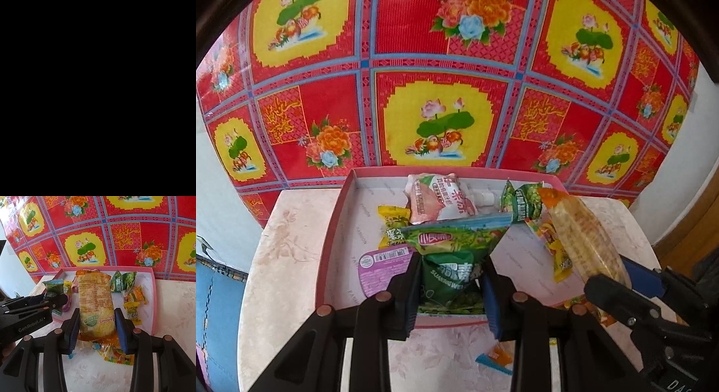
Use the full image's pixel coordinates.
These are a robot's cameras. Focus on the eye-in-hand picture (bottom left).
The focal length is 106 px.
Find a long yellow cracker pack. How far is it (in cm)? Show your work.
Pixel: (95, 299)
Edges: (79, 304), (112, 302)
Apparent size = sqrt((112 - 79)^2 + (304 - 302)^2) = 33 px
Physical size ≈ 3.7 cm
Distance = focal length * physical size / apparent size = 106 * 3.7 / 33 = 11.9 cm
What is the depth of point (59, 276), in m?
0.336
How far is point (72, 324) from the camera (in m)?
0.084
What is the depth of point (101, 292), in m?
0.125
